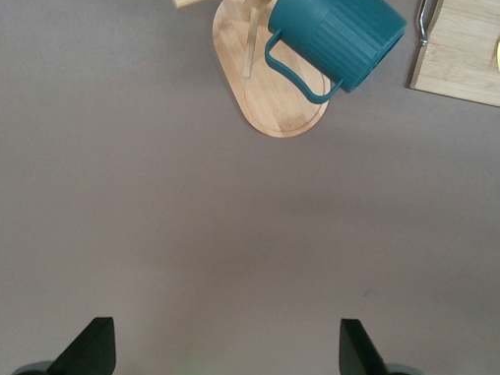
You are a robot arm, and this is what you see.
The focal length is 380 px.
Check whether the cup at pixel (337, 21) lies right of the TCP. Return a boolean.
True
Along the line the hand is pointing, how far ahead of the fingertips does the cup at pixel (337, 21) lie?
15.6 centimeters
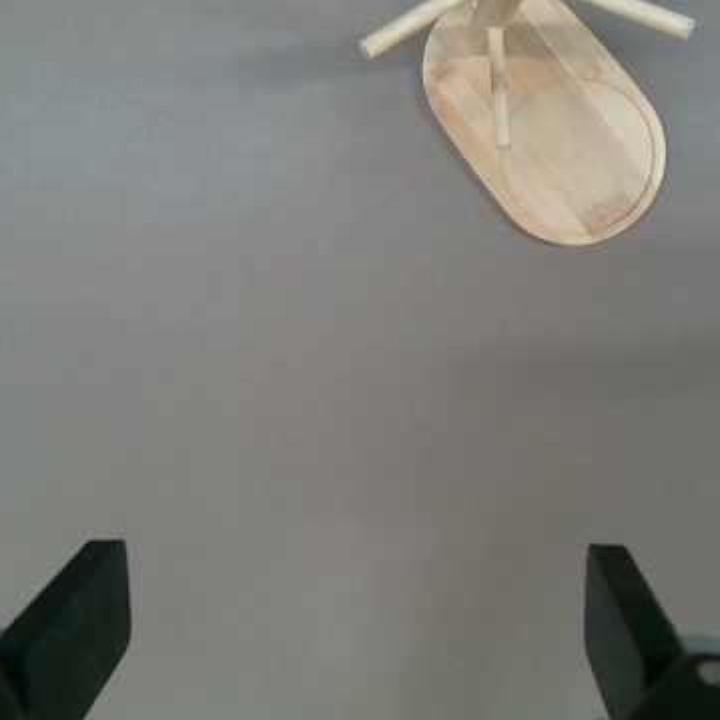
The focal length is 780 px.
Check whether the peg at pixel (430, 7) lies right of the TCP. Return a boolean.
True
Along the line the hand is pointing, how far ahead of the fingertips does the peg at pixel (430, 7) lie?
21.2 centimeters
